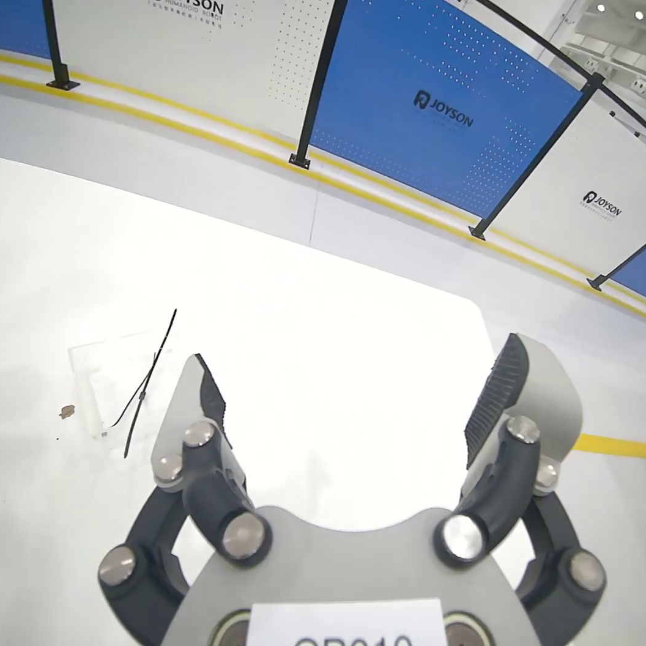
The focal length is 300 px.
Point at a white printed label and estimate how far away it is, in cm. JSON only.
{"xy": [415, 622], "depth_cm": 4.5}
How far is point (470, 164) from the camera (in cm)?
195.7
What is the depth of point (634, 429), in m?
1.68
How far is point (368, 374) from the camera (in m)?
0.42
